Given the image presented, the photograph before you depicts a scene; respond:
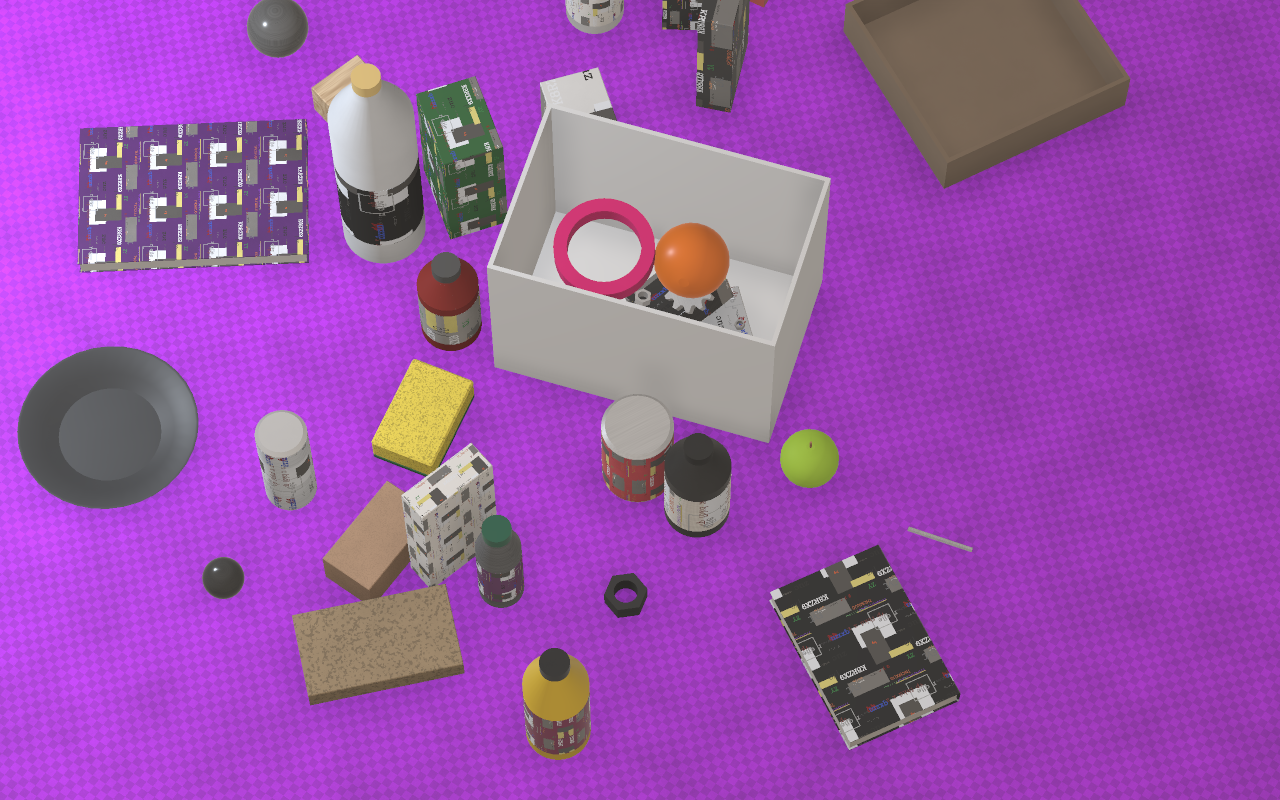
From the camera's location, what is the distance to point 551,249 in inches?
164.01

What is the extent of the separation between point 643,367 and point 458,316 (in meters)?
0.20

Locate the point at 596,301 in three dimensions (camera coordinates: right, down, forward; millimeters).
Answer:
(-43, -98, 3902)

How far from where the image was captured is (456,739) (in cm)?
392.1

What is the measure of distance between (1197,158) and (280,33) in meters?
1.00

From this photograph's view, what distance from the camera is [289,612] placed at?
13.068 feet

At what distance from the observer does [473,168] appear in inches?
159.78

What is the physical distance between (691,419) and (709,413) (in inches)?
1.26

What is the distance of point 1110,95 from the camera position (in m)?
4.21

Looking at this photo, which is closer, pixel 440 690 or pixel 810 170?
pixel 440 690

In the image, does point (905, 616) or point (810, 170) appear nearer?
point (905, 616)

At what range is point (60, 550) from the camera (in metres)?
4.01

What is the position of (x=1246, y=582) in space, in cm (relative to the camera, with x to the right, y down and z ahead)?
(61.9, 18.6, 399.6)

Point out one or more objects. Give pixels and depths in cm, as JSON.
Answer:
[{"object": "nut", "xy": [622, 584], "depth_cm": 398.4}]

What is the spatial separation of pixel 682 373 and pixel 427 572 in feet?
1.08

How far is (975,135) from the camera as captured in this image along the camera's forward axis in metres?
4.23

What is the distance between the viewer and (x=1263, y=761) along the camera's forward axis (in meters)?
3.91
